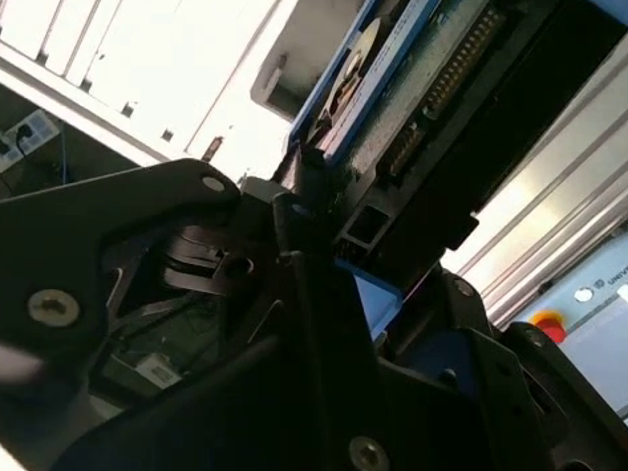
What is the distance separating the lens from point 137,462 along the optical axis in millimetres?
58

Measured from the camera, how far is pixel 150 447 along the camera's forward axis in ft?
0.20

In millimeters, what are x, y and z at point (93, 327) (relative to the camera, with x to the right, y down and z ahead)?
(-29, 12, 69)

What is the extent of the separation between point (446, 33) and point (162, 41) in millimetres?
385

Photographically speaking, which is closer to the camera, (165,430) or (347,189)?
(165,430)

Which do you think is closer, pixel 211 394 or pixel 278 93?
pixel 211 394

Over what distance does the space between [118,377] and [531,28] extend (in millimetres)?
1889

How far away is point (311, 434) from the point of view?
6.6cm

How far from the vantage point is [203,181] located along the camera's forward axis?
0.11 m

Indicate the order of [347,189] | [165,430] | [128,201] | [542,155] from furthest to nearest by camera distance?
[542,155] → [347,189] → [128,201] → [165,430]

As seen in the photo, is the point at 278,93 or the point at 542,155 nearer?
the point at 278,93

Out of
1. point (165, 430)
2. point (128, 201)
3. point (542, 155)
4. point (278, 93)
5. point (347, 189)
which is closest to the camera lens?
point (165, 430)

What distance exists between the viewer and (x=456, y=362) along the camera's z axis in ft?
0.33

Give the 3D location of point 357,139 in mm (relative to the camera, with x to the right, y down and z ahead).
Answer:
(11, -24, 131)

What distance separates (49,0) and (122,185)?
1.363 feet

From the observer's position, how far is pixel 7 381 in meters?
0.06

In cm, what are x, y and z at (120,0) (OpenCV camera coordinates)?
(-15.6, -19.0, 42.3)

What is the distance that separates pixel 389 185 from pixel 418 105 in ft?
0.06

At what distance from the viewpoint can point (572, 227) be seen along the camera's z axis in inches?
20.39

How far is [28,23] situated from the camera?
17.04 inches

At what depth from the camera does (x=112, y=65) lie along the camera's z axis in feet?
1.48

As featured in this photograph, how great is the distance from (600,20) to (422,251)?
0.06m

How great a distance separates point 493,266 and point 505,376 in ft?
1.57
